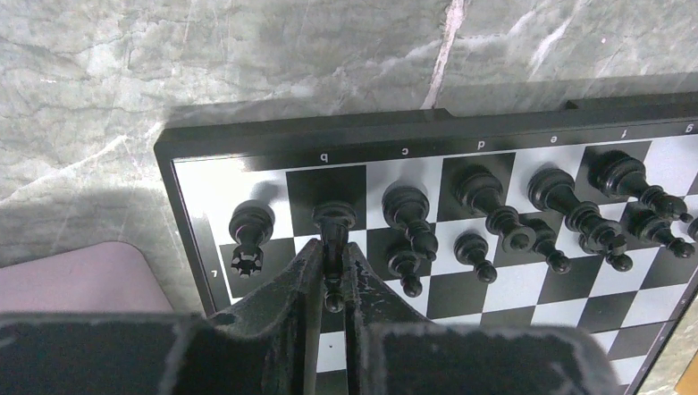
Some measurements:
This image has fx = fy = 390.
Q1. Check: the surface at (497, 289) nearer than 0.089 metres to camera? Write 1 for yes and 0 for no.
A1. 0

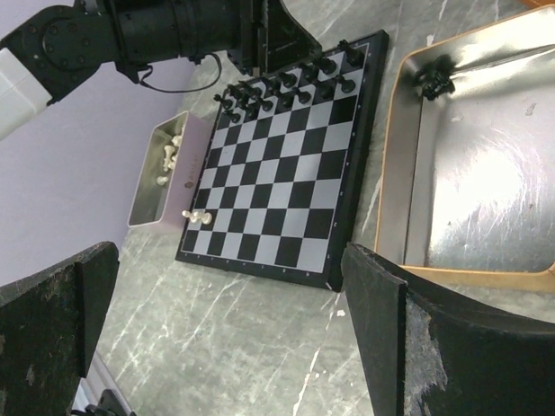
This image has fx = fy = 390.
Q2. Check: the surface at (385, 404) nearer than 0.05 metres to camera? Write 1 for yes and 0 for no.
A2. 0

